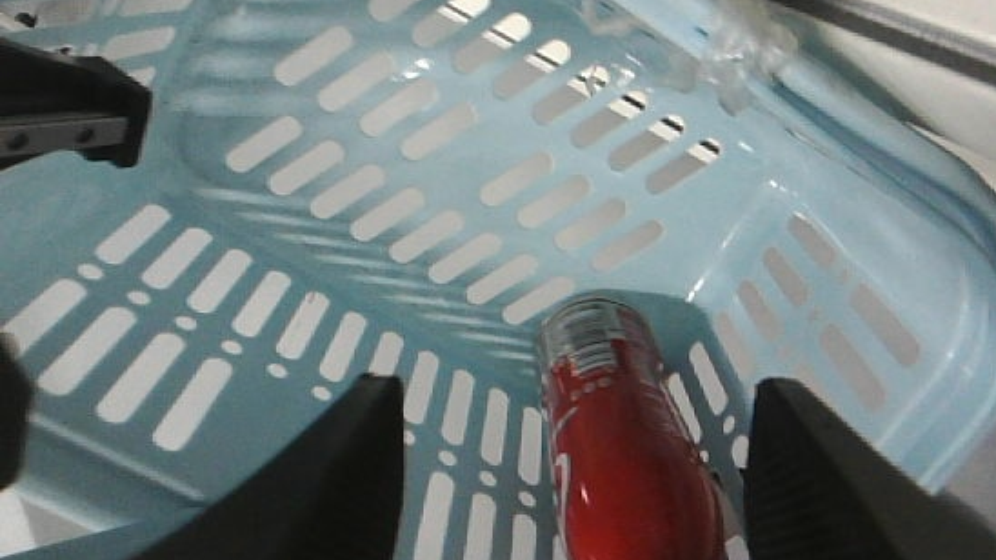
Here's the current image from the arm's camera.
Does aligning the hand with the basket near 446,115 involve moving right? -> no
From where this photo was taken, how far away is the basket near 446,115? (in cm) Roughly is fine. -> 38
